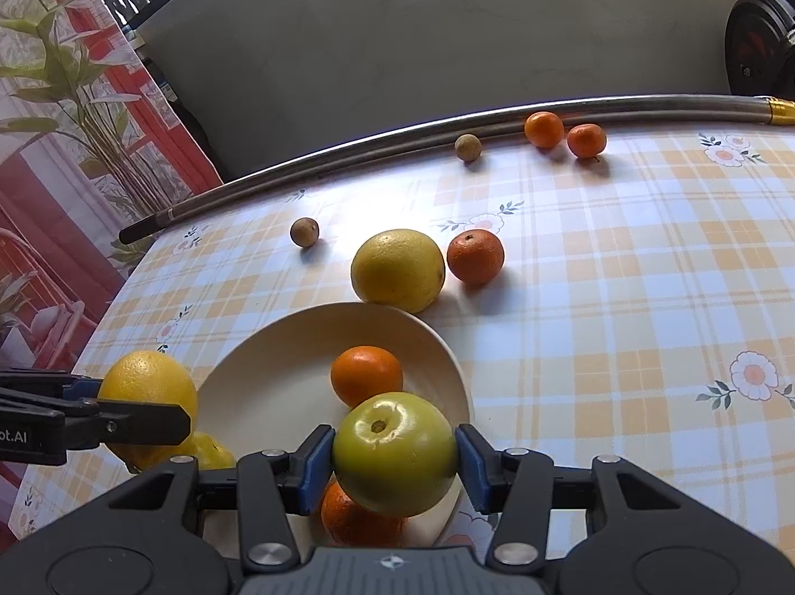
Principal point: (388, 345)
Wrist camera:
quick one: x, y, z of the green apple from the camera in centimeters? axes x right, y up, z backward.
(0.0, -3.4, -12.0)
